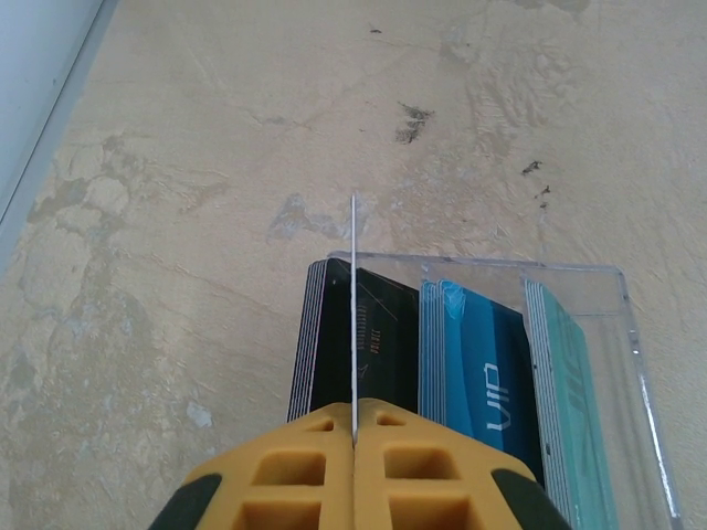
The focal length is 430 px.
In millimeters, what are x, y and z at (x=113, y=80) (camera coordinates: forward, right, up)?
(357, -197, 152)

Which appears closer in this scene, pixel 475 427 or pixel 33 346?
pixel 475 427

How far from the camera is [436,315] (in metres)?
0.14

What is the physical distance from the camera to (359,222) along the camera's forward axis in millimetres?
234

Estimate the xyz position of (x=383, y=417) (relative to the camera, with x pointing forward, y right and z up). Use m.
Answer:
(0.082, 0.007, -0.030)

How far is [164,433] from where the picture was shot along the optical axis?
7.94 inches

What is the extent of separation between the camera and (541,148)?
231 millimetres

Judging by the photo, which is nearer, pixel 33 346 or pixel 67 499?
pixel 67 499

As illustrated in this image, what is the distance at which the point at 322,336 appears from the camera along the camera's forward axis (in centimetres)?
13.0

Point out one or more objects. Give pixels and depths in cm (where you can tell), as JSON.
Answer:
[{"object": "clear tray", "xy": [621, 331]}, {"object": "black credit card", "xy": [387, 332], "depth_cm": 13.8}]

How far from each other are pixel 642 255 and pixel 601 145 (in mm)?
67

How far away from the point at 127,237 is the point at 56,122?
18.3 cm

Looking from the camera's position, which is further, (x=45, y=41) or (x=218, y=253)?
(x=45, y=41)

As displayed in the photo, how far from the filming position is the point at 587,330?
18.2cm

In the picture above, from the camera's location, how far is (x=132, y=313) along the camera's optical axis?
0.24m

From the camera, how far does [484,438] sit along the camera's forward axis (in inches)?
4.82

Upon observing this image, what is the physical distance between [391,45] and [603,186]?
17.2 centimetres
